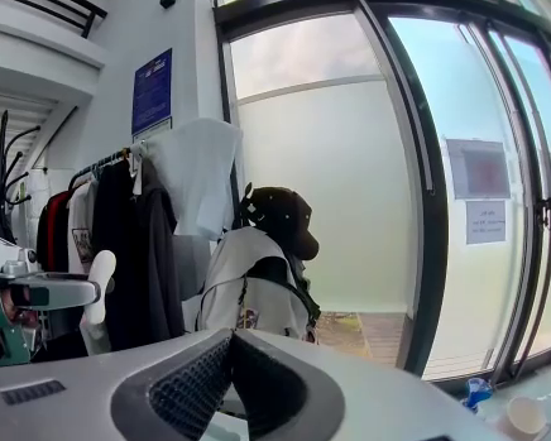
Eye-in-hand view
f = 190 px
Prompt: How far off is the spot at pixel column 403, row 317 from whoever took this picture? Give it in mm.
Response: About 907 mm

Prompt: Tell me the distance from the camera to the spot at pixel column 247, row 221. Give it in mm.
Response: About 591 mm

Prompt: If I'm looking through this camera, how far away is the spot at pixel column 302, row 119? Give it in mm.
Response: About 1012 mm

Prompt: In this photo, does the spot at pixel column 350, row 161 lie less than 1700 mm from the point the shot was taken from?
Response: Yes

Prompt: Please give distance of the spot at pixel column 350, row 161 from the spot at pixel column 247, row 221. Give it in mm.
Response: About 673 mm

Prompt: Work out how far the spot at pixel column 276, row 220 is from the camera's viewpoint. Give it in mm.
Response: About 558 mm

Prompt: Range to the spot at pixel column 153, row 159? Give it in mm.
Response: About 623 mm

